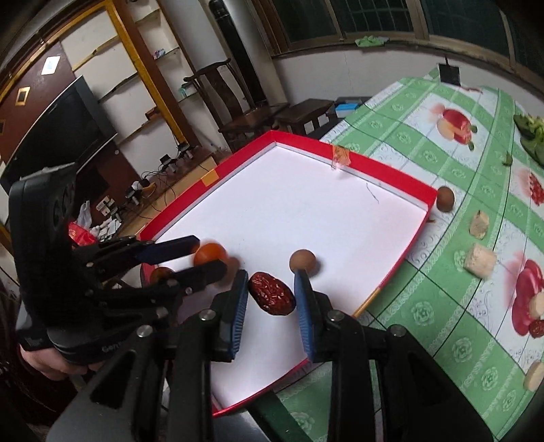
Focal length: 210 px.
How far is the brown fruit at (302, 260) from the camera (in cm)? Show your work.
Actual span ~ 2.0 cm
Edge pixels: (289, 260), (316, 261)
Span in the image = sqrt((316 - 289)**2 + (261 - 260)**2) = 27 px
Depth = focal length * actual span / span in the image = 210 * 2.0 / 27 = 15.6 cm
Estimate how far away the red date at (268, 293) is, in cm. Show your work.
Actual span ~ 3.0 cm
Edge pixels: (249, 278), (292, 311)
Span in the image = sqrt((292 - 249)**2 + (311 - 278)**2) = 54 px
Depth = focal length * actual span / span in the image = 210 * 3.0 / 54 = 11.7 cm
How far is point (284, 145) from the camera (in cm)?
30.3
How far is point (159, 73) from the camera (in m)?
1.189
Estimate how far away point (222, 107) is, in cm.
140.6
